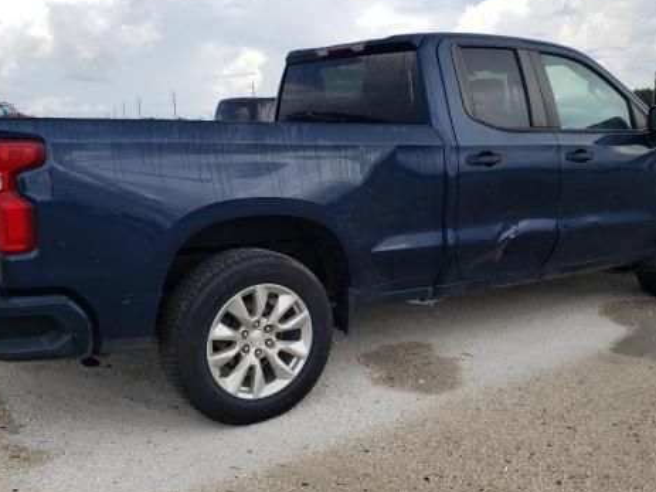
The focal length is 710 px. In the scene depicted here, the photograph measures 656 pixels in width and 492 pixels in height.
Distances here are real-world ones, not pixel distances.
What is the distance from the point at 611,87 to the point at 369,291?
91.9 inches

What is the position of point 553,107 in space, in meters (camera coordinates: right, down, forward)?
(1.37, -0.84, 4.27)

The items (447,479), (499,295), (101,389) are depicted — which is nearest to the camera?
(447,479)

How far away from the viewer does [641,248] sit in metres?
4.86

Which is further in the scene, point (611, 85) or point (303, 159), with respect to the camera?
point (611, 85)

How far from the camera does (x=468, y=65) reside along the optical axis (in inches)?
156

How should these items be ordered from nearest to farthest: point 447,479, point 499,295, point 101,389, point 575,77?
point 447,479 < point 101,389 < point 575,77 < point 499,295

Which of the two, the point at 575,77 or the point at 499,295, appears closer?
the point at 575,77

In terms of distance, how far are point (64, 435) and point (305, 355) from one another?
1.16m

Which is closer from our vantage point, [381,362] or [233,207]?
[233,207]

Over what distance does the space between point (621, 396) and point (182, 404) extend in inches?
87.6

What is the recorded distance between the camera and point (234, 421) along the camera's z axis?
3241mm

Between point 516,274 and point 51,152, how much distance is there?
265cm

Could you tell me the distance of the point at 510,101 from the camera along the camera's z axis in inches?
161

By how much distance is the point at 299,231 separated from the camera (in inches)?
138

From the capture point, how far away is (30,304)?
281 cm

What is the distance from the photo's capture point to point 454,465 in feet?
9.51

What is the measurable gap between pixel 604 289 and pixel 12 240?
14.7ft

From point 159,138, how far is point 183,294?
67 centimetres

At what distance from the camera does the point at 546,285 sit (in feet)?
18.9

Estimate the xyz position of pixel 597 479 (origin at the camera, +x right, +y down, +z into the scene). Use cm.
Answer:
(106, 92, 275)

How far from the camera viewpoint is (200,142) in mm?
3032

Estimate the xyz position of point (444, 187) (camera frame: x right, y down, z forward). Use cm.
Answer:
(61, -30, 369)
